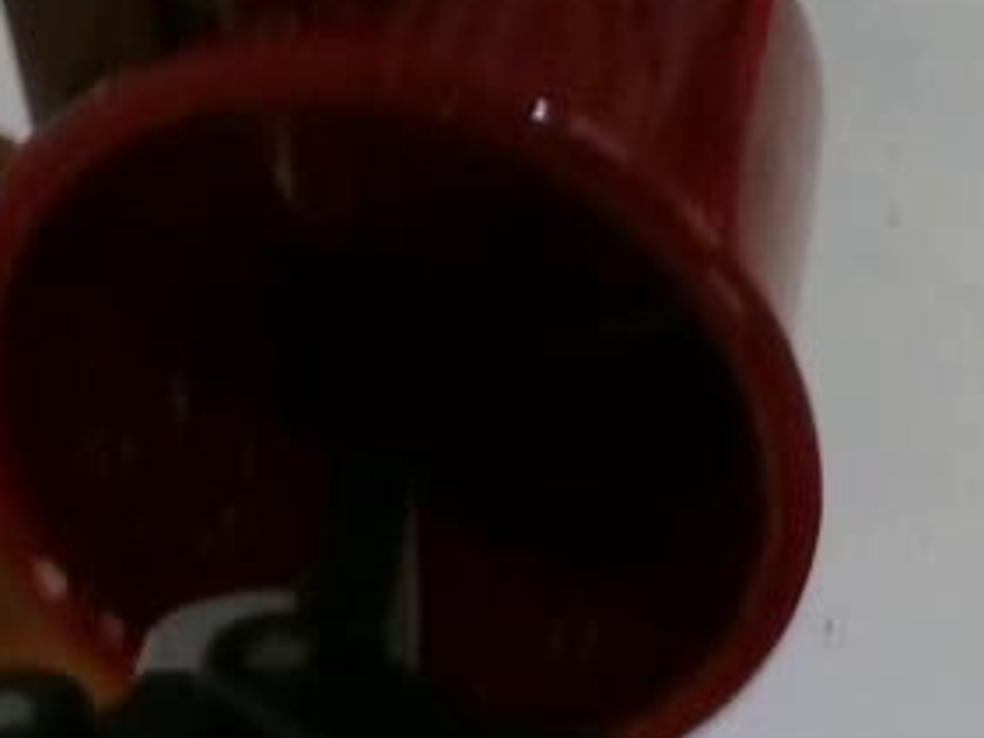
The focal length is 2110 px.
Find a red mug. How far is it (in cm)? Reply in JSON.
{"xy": [460, 211], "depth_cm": 29.4}
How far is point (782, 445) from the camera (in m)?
0.23
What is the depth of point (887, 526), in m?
0.48
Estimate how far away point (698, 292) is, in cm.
21.9
